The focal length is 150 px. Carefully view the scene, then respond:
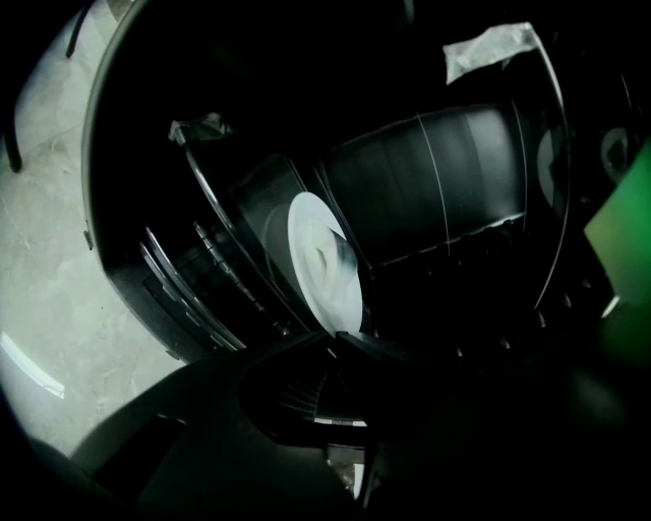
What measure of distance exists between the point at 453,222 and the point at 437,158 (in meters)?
0.132

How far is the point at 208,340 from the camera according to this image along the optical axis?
18.0 centimetres

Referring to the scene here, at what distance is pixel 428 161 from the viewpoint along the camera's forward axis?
0.709 feet

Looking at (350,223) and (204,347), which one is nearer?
(204,347)

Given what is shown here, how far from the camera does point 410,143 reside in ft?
0.686

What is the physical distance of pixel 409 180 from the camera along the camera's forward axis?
244mm

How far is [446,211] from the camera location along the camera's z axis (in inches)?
10.02

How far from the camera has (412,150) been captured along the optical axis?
0.702ft

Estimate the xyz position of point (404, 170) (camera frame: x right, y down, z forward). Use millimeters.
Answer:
(136, -161, 237)

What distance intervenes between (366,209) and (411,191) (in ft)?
0.303

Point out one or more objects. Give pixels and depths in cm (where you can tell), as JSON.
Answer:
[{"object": "plate", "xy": [323, 268]}, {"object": "dark fridge", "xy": [437, 174], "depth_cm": 22.3}]

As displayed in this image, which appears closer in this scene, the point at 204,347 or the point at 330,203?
the point at 204,347

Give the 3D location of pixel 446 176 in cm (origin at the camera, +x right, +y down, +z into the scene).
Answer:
(21.5, -15.3, 22.0)

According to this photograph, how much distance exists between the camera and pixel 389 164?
23.8 centimetres

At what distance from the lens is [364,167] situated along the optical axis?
252 millimetres

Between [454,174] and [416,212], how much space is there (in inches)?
4.06

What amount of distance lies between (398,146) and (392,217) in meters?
0.134
